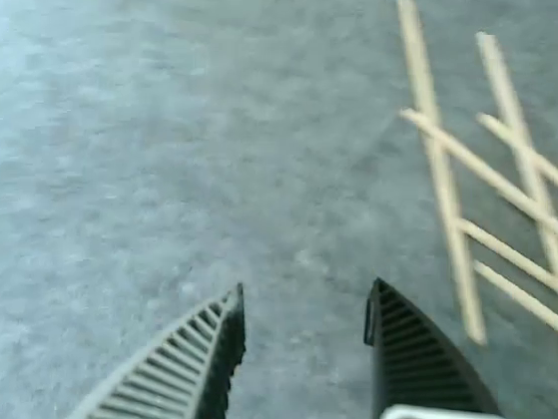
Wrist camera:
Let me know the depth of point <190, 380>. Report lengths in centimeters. 9 cm.
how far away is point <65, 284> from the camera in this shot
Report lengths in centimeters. 23 cm.
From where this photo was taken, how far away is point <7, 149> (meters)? 0.25 m.
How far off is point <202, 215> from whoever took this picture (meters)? 0.23 m.
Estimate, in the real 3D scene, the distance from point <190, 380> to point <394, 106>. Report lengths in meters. 0.19 m.
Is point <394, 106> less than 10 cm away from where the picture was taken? No.
